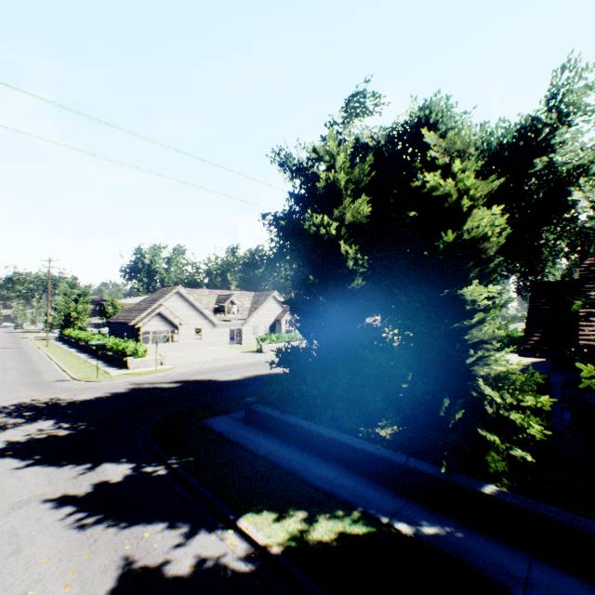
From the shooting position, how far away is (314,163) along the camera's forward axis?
612 inches

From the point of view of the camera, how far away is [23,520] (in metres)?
6.38

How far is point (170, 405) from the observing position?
556 inches

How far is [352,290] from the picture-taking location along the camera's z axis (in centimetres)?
982

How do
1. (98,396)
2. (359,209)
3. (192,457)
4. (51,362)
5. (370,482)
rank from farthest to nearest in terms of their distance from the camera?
(51,362) > (98,396) > (359,209) > (192,457) > (370,482)

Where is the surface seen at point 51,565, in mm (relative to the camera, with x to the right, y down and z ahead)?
(-4310, 4702, 5215)

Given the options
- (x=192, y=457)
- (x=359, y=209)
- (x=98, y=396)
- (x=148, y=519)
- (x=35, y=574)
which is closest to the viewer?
(x=35, y=574)

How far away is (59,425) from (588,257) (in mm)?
20377

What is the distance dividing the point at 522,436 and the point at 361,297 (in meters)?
5.34

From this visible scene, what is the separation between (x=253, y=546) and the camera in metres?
5.63

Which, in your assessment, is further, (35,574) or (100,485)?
(100,485)

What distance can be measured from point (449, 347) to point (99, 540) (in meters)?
8.43

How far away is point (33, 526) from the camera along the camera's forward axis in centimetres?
618

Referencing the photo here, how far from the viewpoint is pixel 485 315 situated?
23.2ft

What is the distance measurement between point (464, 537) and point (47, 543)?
26.2 feet

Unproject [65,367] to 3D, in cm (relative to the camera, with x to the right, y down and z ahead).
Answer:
(-1871, 566, 2400)

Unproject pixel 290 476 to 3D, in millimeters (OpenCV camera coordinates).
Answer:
(-183, 4688, 7793)

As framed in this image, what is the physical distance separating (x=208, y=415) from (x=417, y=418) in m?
8.61

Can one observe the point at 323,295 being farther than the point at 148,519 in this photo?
Yes

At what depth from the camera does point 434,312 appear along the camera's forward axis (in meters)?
7.68

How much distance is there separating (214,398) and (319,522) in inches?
412

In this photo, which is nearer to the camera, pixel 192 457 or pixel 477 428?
pixel 477 428

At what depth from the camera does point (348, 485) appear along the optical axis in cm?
736
